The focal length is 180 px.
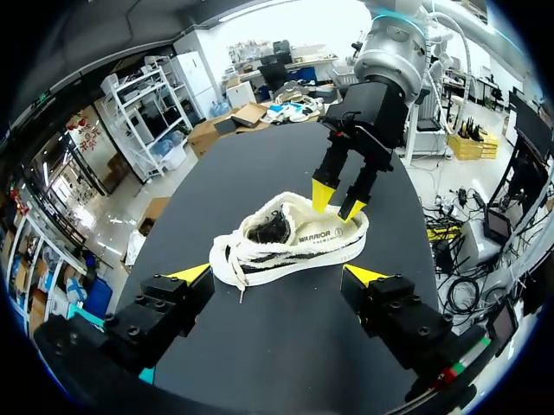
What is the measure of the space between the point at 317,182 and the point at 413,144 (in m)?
1.508

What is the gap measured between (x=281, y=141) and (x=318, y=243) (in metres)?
0.406

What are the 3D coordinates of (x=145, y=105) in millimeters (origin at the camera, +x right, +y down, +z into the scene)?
(-2233, -1631, 2146)

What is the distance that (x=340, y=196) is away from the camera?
35.5cm

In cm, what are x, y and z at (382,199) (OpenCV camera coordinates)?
(20.3, -0.7, 32.0)

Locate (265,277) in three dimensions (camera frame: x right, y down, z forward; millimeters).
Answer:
(-21, 116, 265)

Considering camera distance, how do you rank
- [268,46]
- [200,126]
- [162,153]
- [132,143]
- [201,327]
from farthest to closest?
[268,46] > [162,153] > [132,143] > [200,126] > [201,327]

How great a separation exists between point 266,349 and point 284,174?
0.380m

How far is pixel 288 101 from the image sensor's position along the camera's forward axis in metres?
1.345

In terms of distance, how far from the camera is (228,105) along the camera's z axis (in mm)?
3328

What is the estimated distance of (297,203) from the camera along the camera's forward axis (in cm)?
26.0

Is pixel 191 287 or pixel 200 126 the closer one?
pixel 191 287

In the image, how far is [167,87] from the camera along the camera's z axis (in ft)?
8.365

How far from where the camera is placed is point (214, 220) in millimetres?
406

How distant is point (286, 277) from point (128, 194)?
3.843 metres

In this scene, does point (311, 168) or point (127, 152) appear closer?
point (311, 168)

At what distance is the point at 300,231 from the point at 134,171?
3.565 m

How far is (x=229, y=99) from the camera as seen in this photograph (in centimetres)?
345.5

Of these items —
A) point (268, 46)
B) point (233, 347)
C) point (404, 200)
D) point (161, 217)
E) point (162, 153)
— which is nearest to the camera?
point (233, 347)

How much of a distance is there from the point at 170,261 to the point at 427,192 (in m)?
1.658

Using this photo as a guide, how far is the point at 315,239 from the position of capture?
28.4 centimetres

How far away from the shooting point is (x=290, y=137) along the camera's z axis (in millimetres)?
586

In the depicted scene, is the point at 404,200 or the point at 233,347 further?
the point at 404,200
